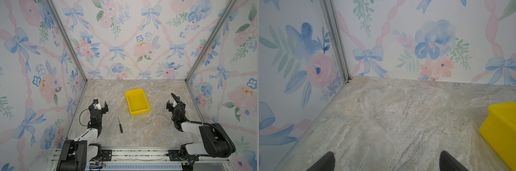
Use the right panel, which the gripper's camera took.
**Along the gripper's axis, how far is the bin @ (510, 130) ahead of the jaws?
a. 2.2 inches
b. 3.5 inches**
b. 3.5 inches

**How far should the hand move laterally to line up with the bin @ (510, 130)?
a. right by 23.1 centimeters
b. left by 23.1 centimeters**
a. right by 23.1 centimeters

